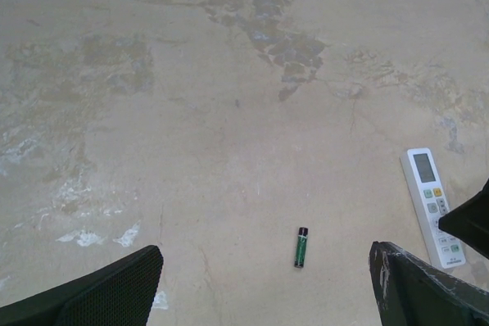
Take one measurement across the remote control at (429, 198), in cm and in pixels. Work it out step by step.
True size ≈ 14.7 cm
Endpoints: (414, 149), (450, 267)
Apparent size = √((450 − 414)² + (267 − 149)²) = 123 px
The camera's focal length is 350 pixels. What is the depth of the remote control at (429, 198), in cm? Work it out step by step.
Depth = focal length × true size / apparent size = 350 × 14.7 / 123 = 41.8 cm
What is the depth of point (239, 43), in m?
0.45
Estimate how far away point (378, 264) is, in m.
0.15
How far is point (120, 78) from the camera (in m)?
0.39
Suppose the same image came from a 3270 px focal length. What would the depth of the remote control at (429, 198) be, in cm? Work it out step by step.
Depth = focal length × true size / apparent size = 3270 × 14.7 / 123 = 390.8 cm
